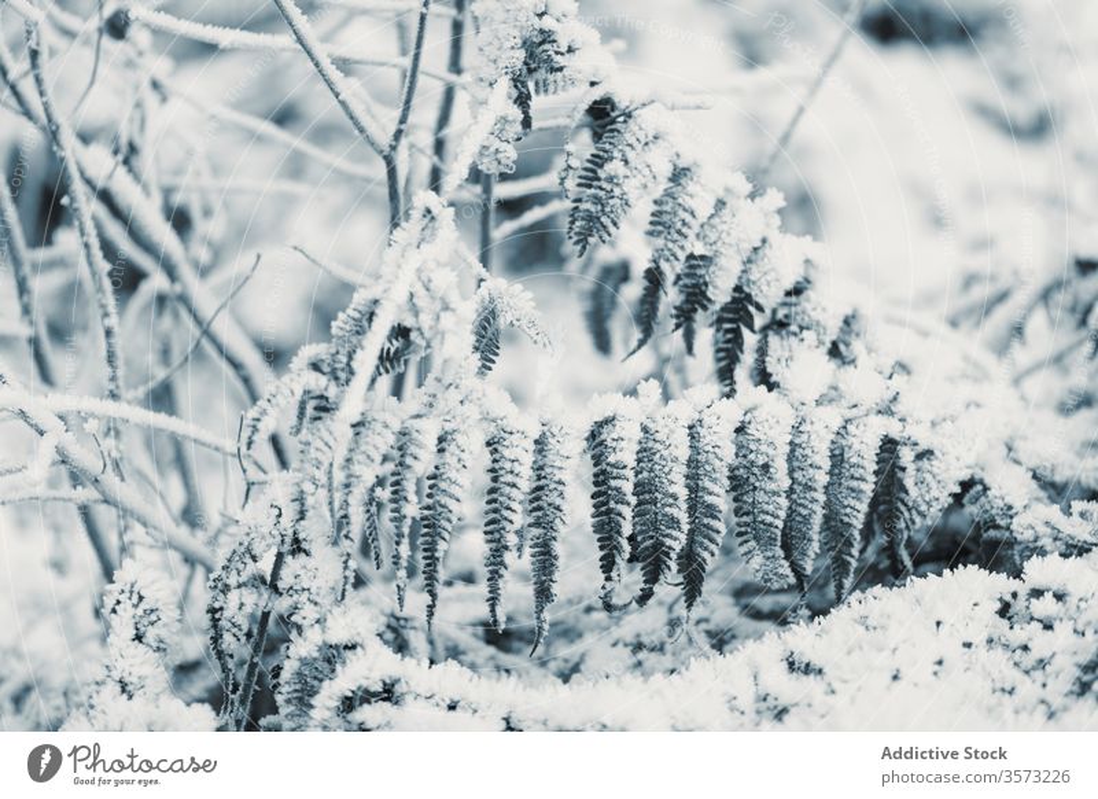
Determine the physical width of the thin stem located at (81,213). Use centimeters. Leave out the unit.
0.6

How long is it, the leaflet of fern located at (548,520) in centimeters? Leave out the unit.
7.2

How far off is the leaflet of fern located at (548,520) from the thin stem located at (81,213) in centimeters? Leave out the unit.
22.6

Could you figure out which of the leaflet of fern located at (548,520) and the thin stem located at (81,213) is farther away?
thin stem

